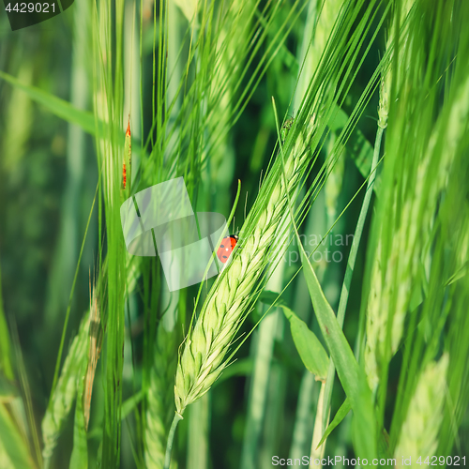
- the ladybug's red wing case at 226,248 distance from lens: 4 inches
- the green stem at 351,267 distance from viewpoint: 4 inches
